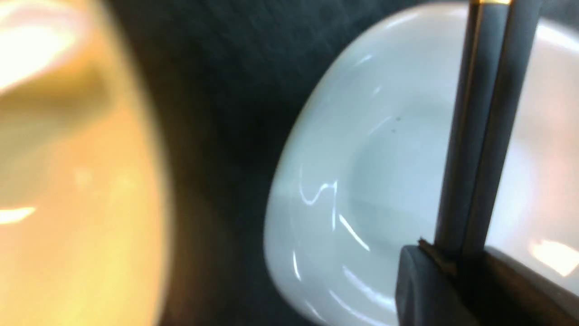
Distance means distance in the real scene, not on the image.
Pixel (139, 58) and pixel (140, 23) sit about 13 mm from each other.
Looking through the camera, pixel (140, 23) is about 155 mm away.
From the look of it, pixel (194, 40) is 156 mm from the camera.
